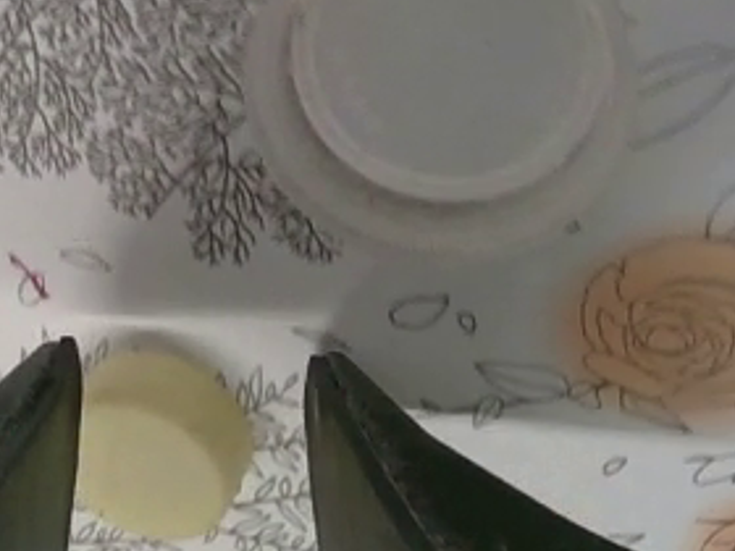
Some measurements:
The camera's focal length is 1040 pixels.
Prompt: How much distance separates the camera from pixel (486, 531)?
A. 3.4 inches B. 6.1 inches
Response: A.

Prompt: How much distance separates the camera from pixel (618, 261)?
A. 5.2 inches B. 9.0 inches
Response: A.

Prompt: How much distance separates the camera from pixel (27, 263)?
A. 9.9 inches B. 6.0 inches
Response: B.

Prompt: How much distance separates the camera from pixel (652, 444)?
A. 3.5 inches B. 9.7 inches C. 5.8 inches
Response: C.

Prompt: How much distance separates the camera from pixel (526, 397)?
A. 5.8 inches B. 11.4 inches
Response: A.

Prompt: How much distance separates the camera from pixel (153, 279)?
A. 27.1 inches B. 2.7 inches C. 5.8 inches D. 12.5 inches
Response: C.

